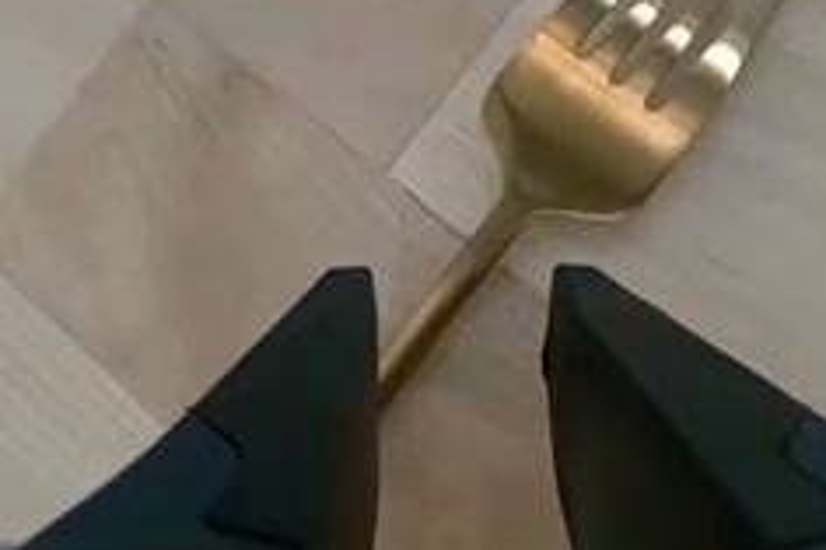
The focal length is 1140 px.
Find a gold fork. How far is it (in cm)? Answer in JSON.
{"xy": [617, 82], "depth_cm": 14.8}
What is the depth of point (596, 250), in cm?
15.4
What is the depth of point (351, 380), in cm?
8.0
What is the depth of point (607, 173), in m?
0.147
